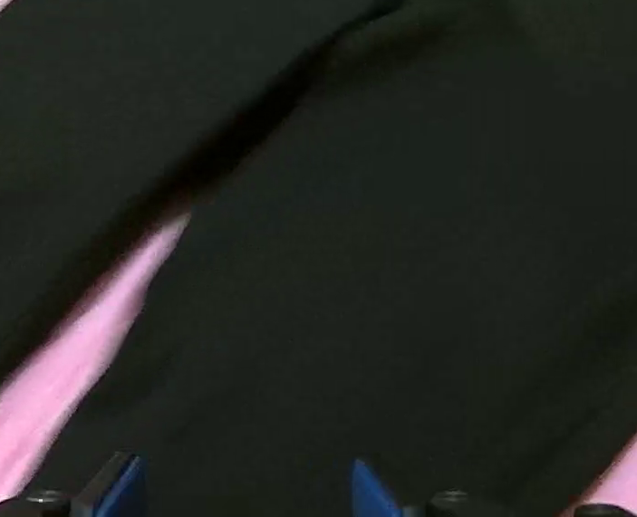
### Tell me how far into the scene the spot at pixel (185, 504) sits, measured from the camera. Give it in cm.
roughly 20.1cm

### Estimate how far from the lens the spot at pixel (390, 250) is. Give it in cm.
roughly 25.1cm

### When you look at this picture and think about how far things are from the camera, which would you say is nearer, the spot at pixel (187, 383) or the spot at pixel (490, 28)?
the spot at pixel (187, 383)

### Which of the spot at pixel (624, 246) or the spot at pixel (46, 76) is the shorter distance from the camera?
the spot at pixel (624, 246)

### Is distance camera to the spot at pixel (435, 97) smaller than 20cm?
nope

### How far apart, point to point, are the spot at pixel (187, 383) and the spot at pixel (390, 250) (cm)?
roughly 8.8cm

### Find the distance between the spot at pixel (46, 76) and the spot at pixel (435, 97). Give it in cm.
roughly 19.6cm

